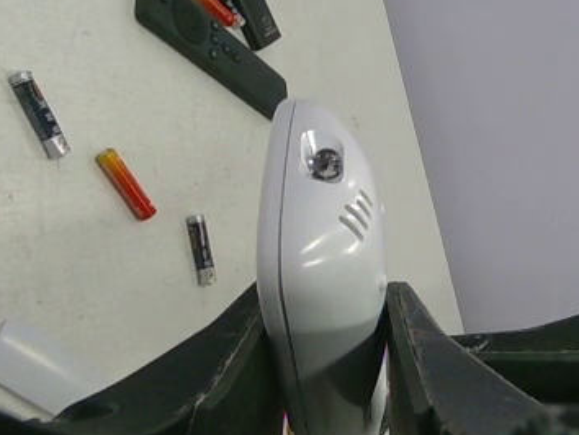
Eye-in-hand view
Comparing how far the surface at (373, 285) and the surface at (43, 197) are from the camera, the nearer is the surface at (373, 285).
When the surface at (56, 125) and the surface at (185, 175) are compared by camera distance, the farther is the surface at (185, 175).
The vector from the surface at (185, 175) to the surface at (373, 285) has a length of 31.4 cm.
